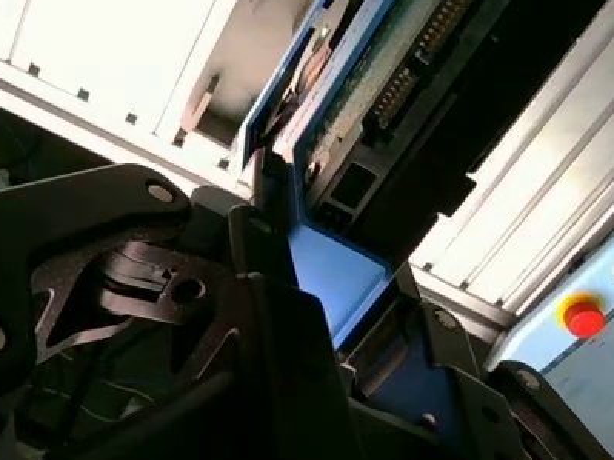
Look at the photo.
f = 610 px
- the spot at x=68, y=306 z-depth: 10.1 centimeters.
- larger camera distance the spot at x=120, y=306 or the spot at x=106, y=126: The spot at x=106, y=126.
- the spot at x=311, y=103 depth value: 16.4 centimeters.
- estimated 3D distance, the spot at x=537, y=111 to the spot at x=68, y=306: 45.0 centimeters.
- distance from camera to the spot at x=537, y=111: 48.2 centimeters.
